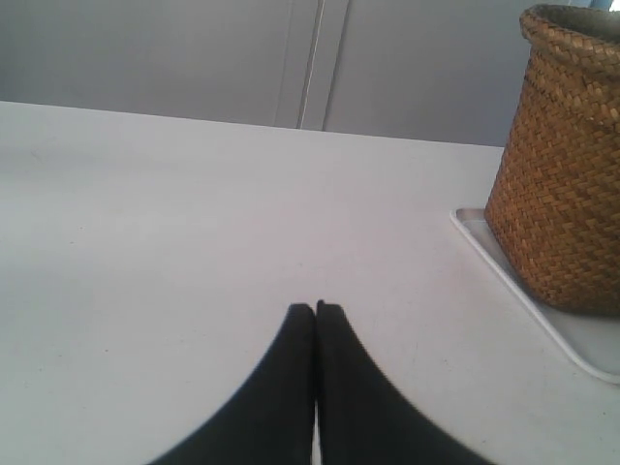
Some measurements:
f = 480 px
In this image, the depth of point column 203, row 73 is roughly 101.7 cm.
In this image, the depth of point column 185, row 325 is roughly 34.8 cm.
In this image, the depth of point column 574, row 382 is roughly 36.9 cm.
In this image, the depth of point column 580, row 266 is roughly 41.3 cm.
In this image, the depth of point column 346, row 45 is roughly 106.8 cm.
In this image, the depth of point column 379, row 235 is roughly 51.3 cm.
